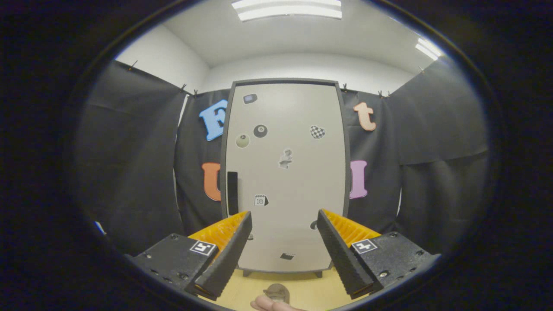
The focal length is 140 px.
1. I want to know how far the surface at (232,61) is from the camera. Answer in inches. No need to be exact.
Somewhere near 61 inches.
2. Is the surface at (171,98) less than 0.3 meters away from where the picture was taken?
no
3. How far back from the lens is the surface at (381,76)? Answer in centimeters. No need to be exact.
Roughly 127 centimeters.
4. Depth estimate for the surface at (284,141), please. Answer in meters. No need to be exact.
0.44 meters.
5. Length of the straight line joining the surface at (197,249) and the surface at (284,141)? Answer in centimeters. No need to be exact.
41 centimeters
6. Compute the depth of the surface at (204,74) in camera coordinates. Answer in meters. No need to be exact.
1.51 meters from the camera.
